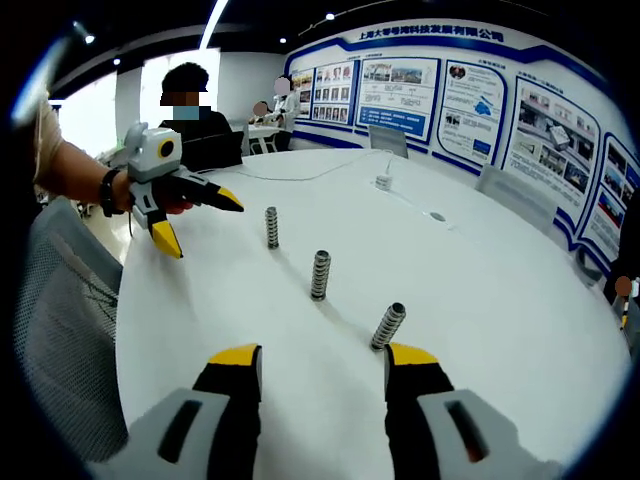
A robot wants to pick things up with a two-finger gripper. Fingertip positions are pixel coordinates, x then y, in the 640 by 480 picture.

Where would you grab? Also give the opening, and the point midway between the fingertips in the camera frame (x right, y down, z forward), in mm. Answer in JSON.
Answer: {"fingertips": [[308, 285], [331, 270]], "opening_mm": 32, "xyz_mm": [-4, 31, 206]}

